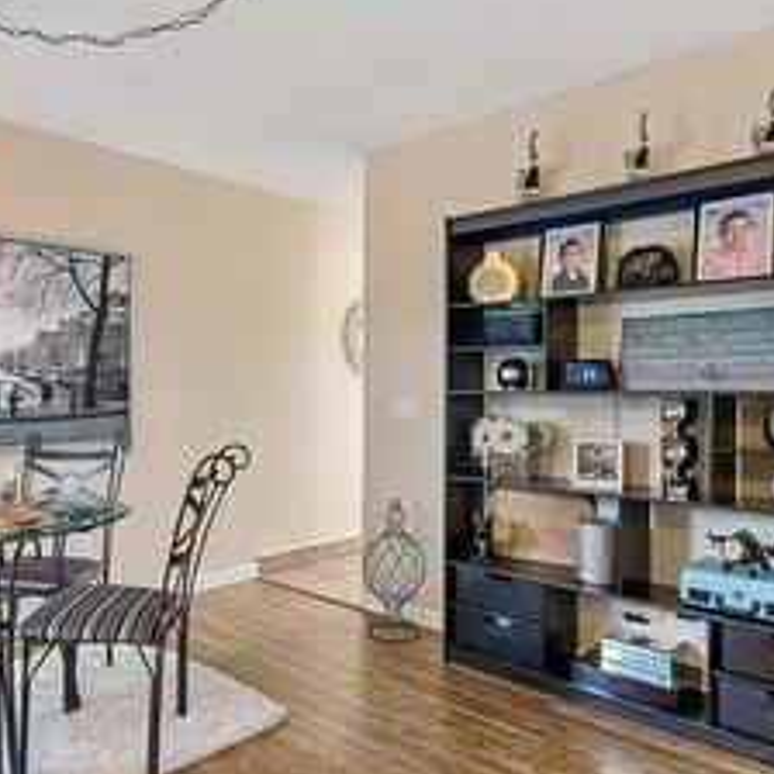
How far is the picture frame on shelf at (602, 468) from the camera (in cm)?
311.7
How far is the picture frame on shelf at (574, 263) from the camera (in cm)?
313.3
